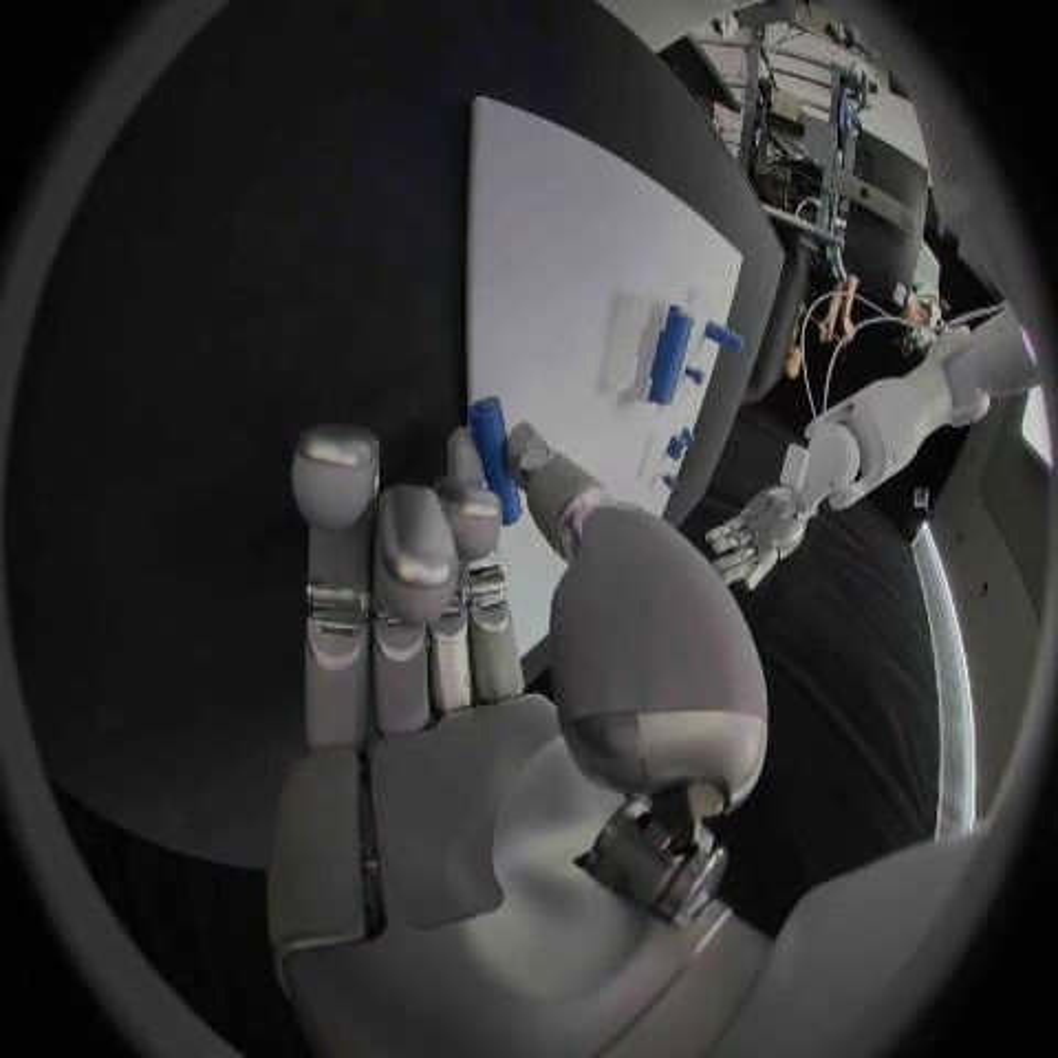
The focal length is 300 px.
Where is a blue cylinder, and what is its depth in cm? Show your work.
Position in the image: (666, 373)
Endpoints: (659, 404), (680, 309)
Size in pixels = sqrt((680 - 659)^2 + (404 - 309)^2) = 97 px
True size ≈ 6.0 cm
Distance from the camera = focal length * true size / size in pixels = 300 * 6.0 / 97 = 18.6 cm
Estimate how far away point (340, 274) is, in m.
0.08
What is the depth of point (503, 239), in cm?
10.2
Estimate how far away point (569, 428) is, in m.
0.20
